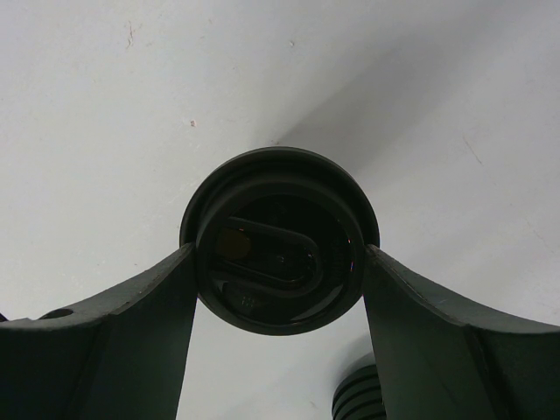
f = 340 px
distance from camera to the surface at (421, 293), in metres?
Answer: That's 0.090 m.
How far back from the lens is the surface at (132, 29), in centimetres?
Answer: Around 22.7 cm.
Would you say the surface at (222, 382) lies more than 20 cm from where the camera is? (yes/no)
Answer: yes
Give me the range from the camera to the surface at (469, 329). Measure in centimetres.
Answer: Approximately 6.2 cm.
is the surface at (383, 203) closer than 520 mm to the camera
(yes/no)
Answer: yes
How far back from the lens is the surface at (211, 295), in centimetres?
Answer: The surface at (211, 295) sits about 14.7 cm away.
